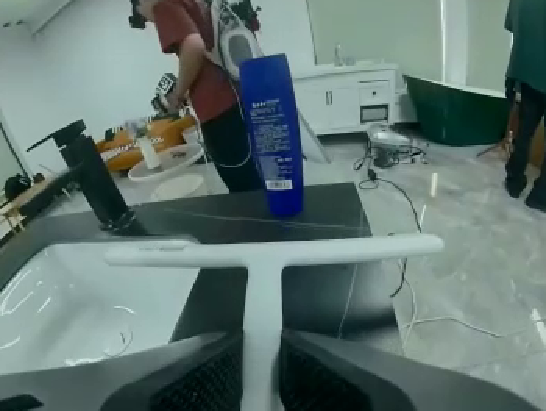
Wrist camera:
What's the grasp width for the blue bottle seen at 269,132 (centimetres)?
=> approx. 5.2 centimetres
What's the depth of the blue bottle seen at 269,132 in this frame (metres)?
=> approx. 0.234 metres
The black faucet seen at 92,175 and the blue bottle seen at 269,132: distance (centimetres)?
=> approx. 29.2 centimetres
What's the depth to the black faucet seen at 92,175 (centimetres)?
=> approx. 32.7 centimetres
